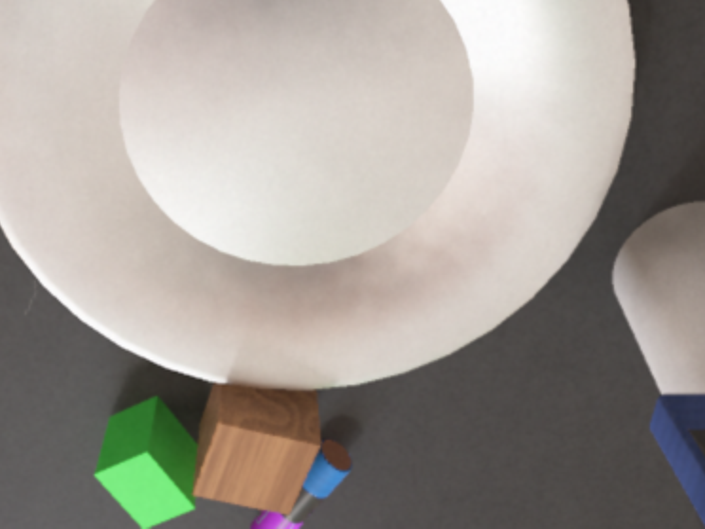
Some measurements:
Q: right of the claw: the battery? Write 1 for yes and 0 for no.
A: 1
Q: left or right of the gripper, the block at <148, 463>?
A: I'd say left.
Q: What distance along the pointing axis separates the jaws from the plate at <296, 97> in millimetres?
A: I'd say 124 millimetres.
